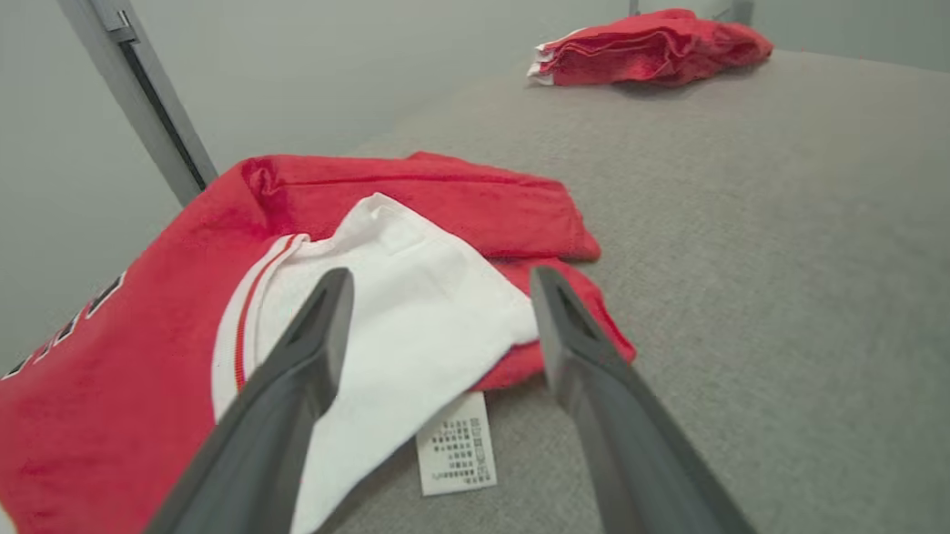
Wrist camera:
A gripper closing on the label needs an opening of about 1.0 inches.
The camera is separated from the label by 5.9 inches.
